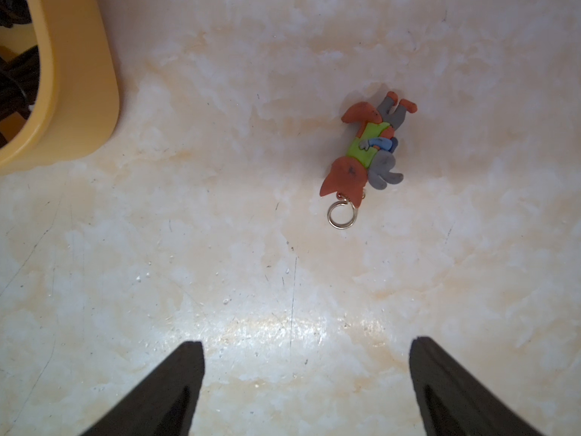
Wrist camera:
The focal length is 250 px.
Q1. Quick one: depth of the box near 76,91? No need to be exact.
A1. The distance from the camera to the box near 76,91 is 14 cm.

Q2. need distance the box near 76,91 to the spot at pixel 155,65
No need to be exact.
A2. The distance from the box near 76,91 to the spot at pixel 155,65 is 6 cm.

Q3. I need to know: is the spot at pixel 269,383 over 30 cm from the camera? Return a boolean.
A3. False

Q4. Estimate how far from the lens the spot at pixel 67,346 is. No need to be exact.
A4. In this image, the depth of the spot at pixel 67,346 is roughly 22 cm.

